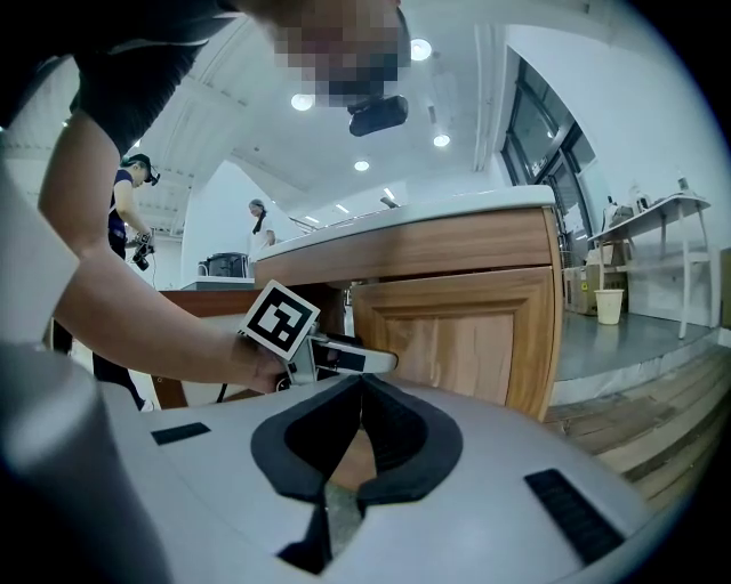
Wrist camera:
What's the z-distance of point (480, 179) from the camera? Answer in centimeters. Close to 483.0 centimeters.
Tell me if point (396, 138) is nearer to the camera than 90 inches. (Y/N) N
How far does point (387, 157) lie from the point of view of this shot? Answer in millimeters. 5372 millimeters, roughly.
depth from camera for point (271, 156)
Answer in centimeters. Estimated at 478.9 centimeters.
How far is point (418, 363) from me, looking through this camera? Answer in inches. Looks like 8.9 inches.
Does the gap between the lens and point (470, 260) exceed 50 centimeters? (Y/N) N
